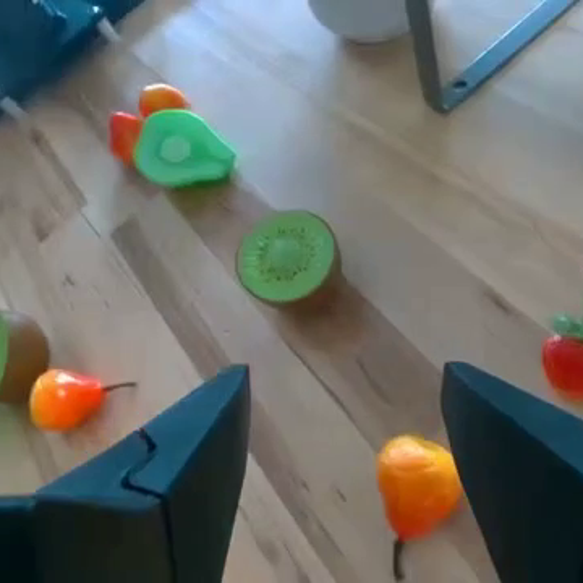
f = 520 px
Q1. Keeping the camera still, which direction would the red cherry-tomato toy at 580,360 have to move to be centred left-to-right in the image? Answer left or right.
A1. left

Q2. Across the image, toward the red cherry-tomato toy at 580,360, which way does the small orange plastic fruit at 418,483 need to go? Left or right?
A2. right

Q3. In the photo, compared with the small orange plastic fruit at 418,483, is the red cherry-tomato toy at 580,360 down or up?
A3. up

